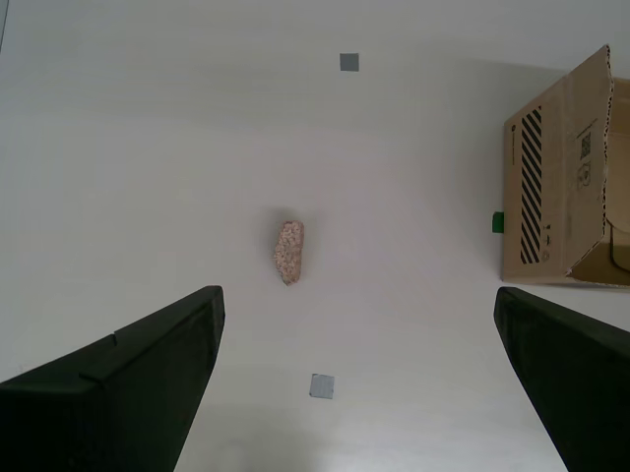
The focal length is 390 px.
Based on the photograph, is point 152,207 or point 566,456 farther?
point 152,207

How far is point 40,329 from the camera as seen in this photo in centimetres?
40.4

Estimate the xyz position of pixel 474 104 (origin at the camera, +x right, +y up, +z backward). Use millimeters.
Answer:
(189, 166, -474)

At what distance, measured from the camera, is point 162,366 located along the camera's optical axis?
0.241ft

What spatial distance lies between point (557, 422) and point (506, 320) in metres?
0.026

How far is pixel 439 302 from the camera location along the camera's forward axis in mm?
441

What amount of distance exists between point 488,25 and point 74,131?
516mm

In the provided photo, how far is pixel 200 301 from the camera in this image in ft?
0.302

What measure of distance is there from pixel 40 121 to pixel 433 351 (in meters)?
0.507

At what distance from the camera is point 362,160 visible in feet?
1.485

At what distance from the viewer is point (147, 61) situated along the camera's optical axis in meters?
0.445

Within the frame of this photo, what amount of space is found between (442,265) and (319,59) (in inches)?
11.24

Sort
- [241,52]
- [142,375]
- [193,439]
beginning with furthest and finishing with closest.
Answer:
[241,52] > [193,439] > [142,375]

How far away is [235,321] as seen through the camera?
0.421 metres

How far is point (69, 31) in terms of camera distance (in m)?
0.440

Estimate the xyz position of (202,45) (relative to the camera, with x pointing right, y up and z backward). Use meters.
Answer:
(-0.140, 0.228, -0.453)

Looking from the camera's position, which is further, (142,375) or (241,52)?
(241,52)

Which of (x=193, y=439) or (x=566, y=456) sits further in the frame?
(x=193, y=439)

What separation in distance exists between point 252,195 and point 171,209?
90mm

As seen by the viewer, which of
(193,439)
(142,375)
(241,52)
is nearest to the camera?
(142,375)

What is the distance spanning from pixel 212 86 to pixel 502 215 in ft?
1.227

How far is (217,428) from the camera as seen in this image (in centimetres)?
40.7

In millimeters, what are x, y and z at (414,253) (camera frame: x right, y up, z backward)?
(107, -16, -445)
